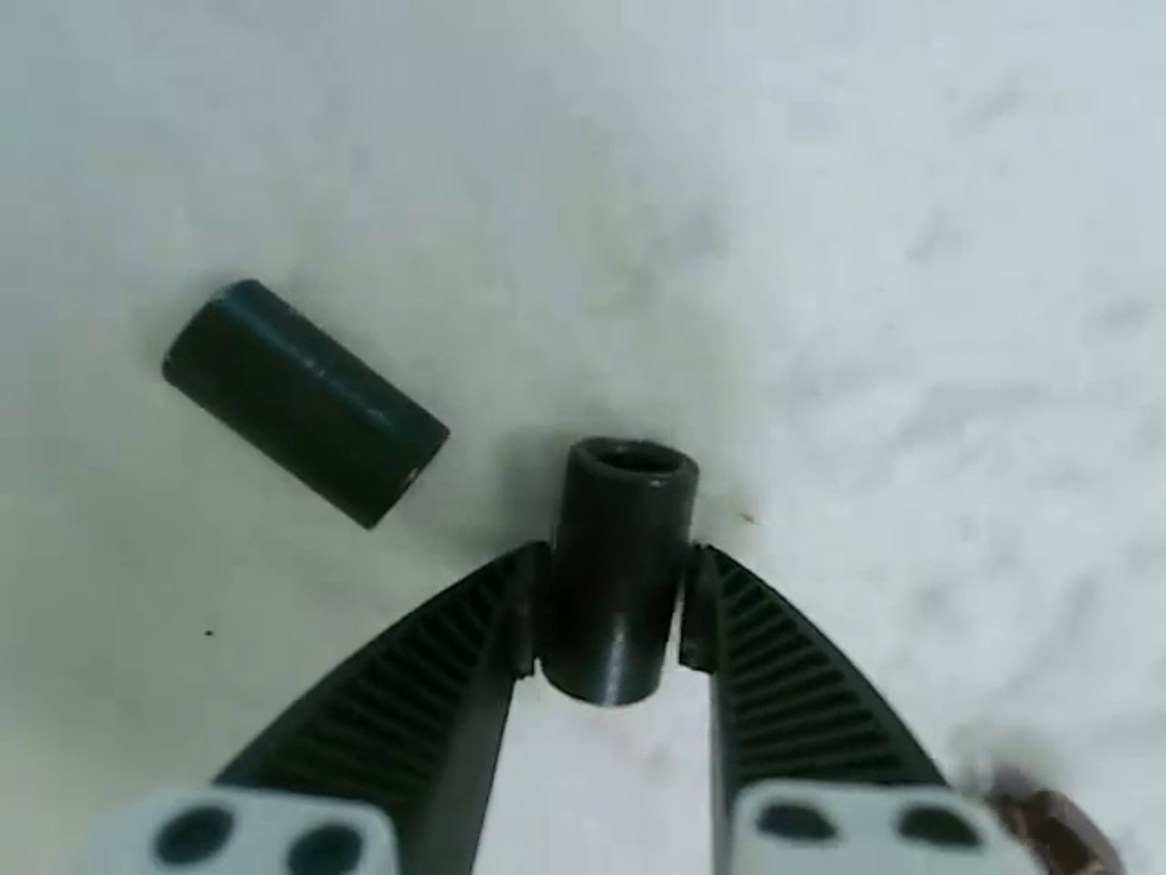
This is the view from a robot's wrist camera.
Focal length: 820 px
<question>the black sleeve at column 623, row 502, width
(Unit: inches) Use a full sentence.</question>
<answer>The true width of the black sleeve at column 623, row 502 is 0.8 in.</answer>
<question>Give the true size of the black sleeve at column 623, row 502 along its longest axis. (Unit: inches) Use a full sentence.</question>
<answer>The longest side of the black sleeve at column 623, row 502 is approximately 1.6 in.</answer>
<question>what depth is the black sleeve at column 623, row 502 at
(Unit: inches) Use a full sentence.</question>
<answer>Relative to the camera, the black sleeve at column 623, row 502 sits at a depth of 4.6 in.</answer>
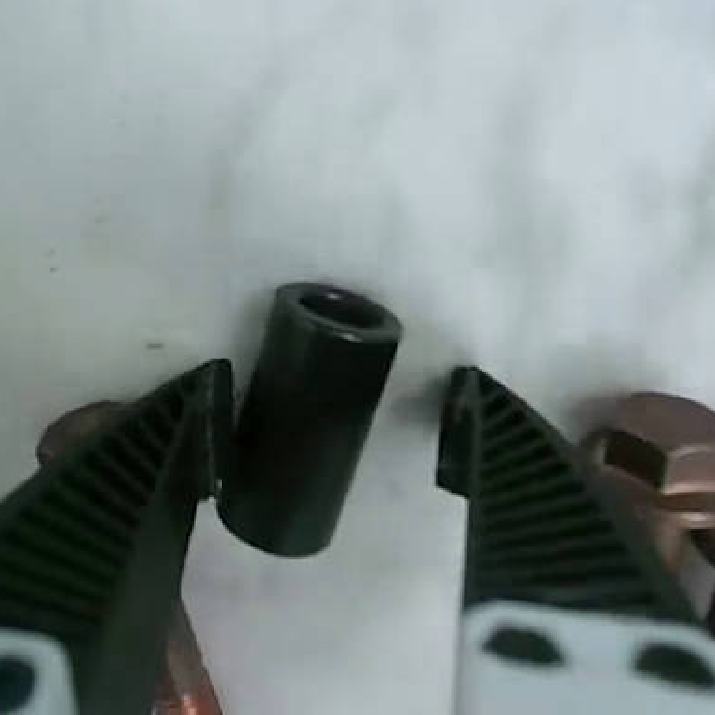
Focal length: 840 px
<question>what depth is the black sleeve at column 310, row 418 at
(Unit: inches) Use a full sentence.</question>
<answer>Relative to the camera, the black sleeve at column 310, row 418 sits at a depth of 4.9 in.</answer>
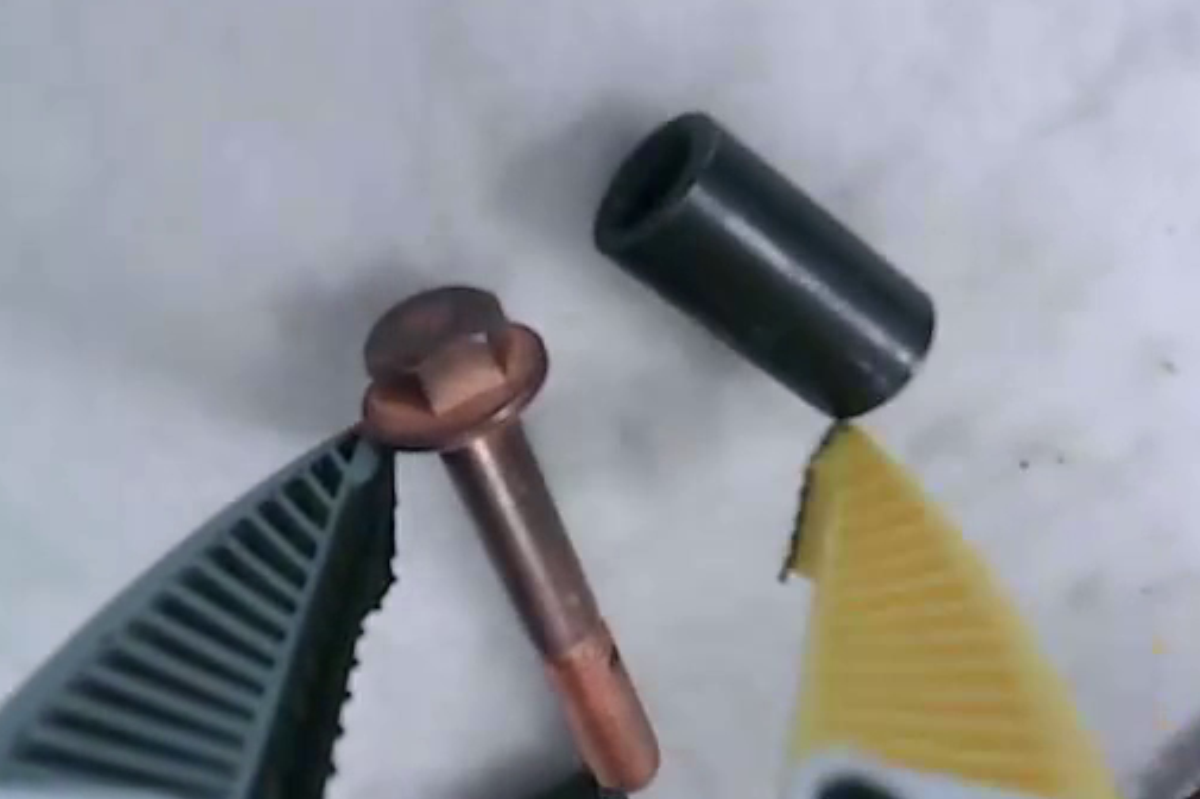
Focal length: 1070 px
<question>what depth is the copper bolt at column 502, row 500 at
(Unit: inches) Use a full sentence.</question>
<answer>Relative to the camera, the copper bolt at column 502, row 500 sits at a depth of 4.7 in.</answer>
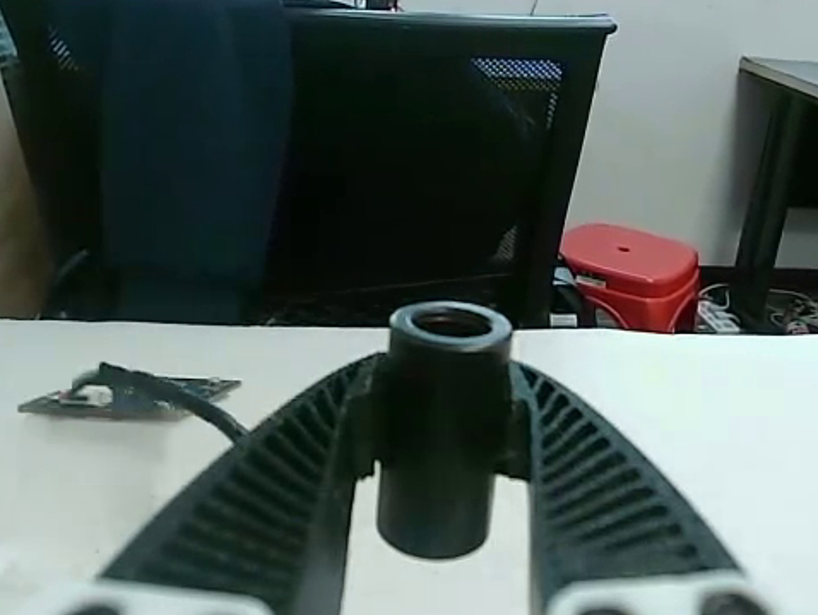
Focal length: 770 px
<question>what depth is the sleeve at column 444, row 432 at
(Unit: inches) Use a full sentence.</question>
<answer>Relative to the camera, the sleeve at column 444, row 432 sits at a depth of 4.9 in.</answer>
